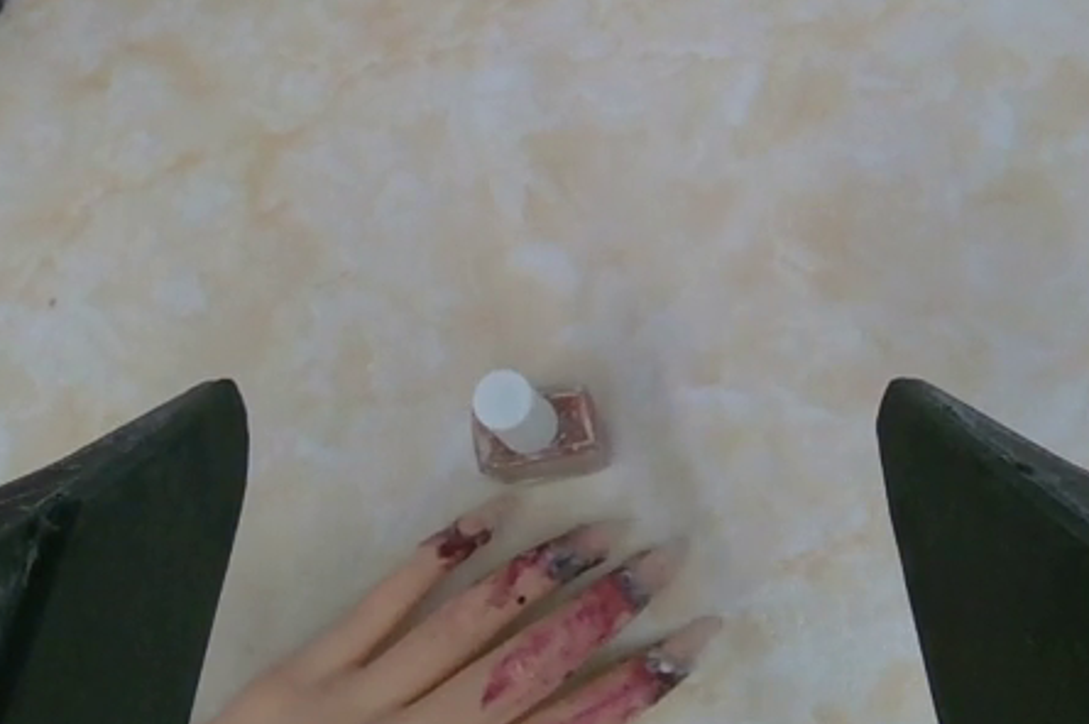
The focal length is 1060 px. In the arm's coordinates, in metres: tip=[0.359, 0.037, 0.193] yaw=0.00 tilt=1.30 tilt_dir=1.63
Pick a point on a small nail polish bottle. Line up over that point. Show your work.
Small nail polish bottle: pixel (537, 441)
Where the gripper would land: (686, 569)
Offset right in the image ~ -0.034 m
Offset up in the image ~ 0.028 m
Image right, in the arm's axes = (cos(yaw), sin(yaw)) = (cos(0.00), sin(0.00)) = (1.000, 0.000)
Image up, in the arm's axes = (-sin(yaw), cos(yaw)) = (0.000, 1.000)
Move = offset right * image right + offset up * image up = -0.034 * (1.000, 0.000) + 0.028 * (0.000, 1.000) = (-0.034, 0.028) m
Goal = tip + move = (0.359, 0.037) + (-0.034, 0.028) = (0.325, 0.065) m
Distance to move = sqrt((-0.034)**2 + 0.028**2) = 0.044 m
Already lined up (within 0.02 m)? 0.044 >= 0.02, so no
